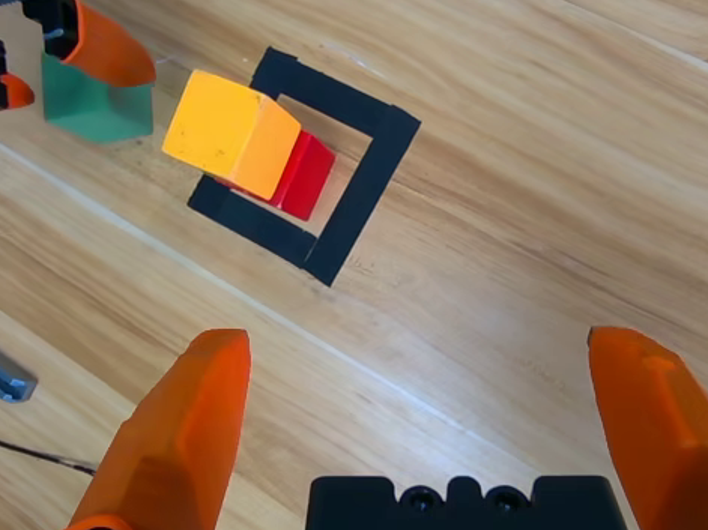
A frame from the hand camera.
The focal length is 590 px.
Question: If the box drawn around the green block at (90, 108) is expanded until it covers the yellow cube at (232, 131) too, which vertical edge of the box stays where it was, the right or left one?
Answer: Left.

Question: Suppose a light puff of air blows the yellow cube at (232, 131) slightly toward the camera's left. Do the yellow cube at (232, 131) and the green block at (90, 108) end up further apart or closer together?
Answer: Closer together.

